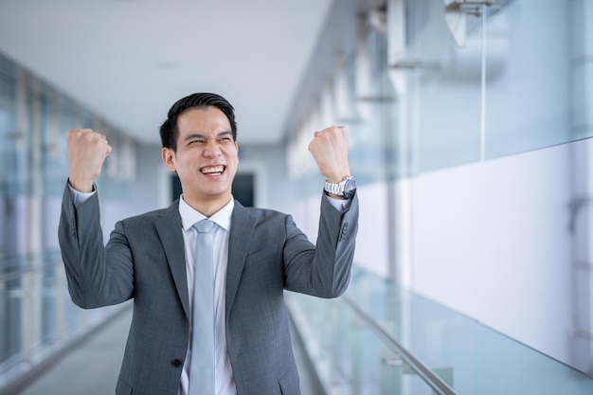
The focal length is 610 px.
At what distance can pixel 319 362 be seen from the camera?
228 inches

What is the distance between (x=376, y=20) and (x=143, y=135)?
909 cm

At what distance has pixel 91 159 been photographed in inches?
50.8

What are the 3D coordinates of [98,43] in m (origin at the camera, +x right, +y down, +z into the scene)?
(-1.79, -1.40, 5.47)

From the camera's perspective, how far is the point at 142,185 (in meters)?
13.5

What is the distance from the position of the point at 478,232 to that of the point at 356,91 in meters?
2.72

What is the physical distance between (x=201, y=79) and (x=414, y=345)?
5173 millimetres

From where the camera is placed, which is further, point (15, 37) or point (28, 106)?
point (28, 106)

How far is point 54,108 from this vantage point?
7.52m

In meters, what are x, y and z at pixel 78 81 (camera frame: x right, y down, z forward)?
(-2.57, -1.36, 7.12)

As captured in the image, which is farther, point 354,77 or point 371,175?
point 354,77

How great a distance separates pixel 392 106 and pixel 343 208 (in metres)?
2.21

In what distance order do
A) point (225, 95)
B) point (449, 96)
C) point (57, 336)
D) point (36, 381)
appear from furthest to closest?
point (225, 95), point (57, 336), point (36, 381), point (449, 96)

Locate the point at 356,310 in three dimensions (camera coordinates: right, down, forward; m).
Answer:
(0.34, 0.65, 3.47)

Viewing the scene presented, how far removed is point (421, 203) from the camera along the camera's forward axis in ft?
9.35

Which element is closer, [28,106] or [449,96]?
[449,96]

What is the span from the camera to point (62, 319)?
6.94 metres

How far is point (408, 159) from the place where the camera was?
3.09 metres

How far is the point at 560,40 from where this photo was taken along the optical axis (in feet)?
4.70

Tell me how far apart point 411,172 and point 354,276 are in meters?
1.87

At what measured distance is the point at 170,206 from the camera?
1661 mm

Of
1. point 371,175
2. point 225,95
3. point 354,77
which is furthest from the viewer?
point 225,95

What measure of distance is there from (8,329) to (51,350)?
4.30ft
